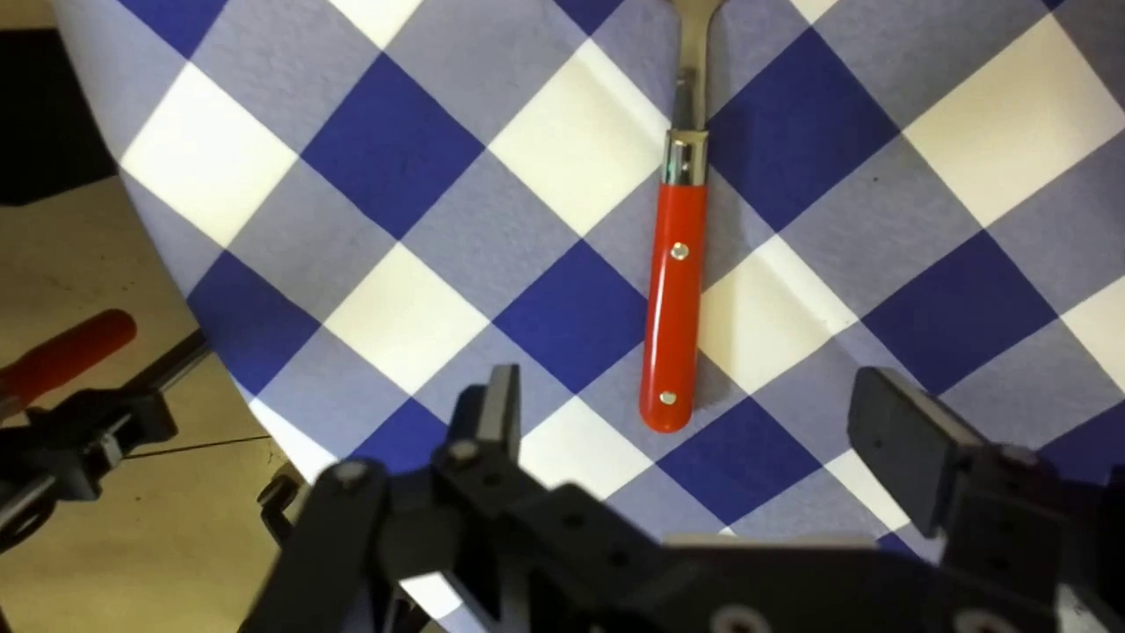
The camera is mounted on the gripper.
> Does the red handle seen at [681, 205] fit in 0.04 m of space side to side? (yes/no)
yes
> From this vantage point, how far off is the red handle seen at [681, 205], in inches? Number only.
7.6
